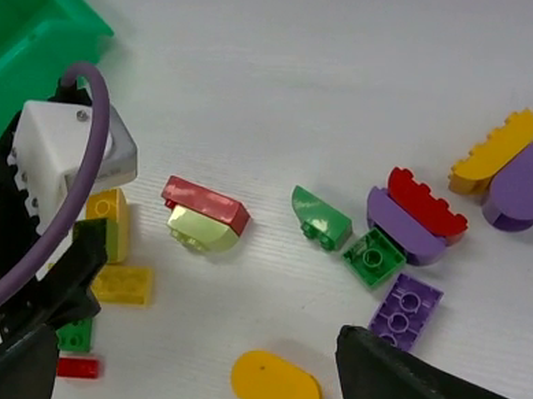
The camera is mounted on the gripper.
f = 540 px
**Question:** Moving the center of a region of interest from the yellow rounded lego at (273,387) over to the green brick at (373,257), is the horizontal move to the left or right? Format: JSON
**Answer:** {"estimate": "right"}

**Question:** For 'the gripper does not have the green brick at (373,257) on its ___ side' to be inaccurate in the camera view, which word goes in the blank, right or left? Format: JSON
**Answer:** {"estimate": "right"}

**Question:** Reading the photo row by row from the top, which of the green brick at (373,257) or the yellow rounded lego at (273,387) would you reach first? Format: JSON
**Answer:** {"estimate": "the green brick"}

**Question:** From the camera's view, to catch the yellow rounded lego at (273,387) before it topples sideways into the yellow brick at (121,284), put the support on its left or right side? Format: JSON
**Answer:** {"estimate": "left"}

